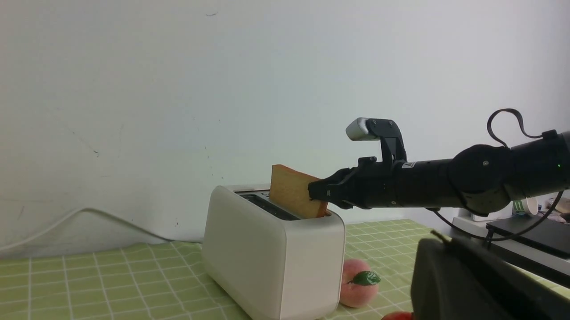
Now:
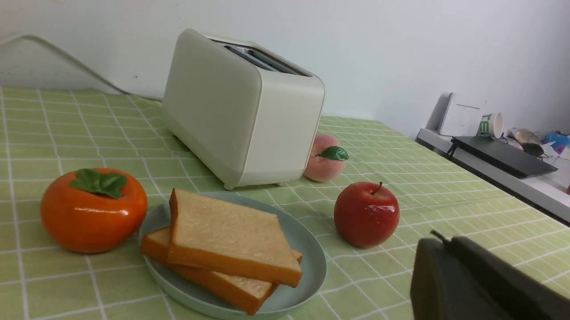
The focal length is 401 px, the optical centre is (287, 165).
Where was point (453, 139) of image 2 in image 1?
[488, 226]
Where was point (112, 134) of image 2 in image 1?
[160, 289]
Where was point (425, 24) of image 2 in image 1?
[432, 125]
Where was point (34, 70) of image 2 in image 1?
[90, 235]
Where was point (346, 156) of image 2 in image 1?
[377, 279]
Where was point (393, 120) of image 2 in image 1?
[423, 216]
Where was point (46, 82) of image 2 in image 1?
[100, 244]
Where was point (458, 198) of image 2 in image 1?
hidden
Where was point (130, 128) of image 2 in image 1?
[175, 279]
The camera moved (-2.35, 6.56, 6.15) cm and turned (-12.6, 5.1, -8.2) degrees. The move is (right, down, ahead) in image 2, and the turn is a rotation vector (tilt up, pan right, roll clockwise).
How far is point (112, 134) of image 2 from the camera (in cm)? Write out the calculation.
Match in image 1: (160, 289)
Lens distortion: small
Corrected for the turn = (160, 289) rotated by (12.6, -5.1, 8.2) degrees = (115, 178)
Parallax in y = 178 - 134 = 44 px
Pixels from centre = 178 - 165 = 13 px
Depth = (focal length * move down - pixels from centre * move ahead) / parallax = (401 * 6.56 - 13 * 6.15) / 44 = (2630.56 - 79.95) / 44 = 2550.61 / 44 = 58.0 cm
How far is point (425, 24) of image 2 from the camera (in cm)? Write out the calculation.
Match in image 1: (432, 125)
Lens distortion: small
Corrected for the turn = (432, 125) rotated by (12.6, -5.1, 8.2) degrees = (408, 55)
Parallax in y = 55 - 24 = 31 px
Pixels from centre = 55 - 165 = -110 px
Depth = (focal length * move down - pixels from centre * move ahead) / parallax = (401 * 6.56 - (-110) * 6.15) / 31 = (2630.56 - (-676.5)) / 31 = 3307.06 / 31 = 106.7 cm
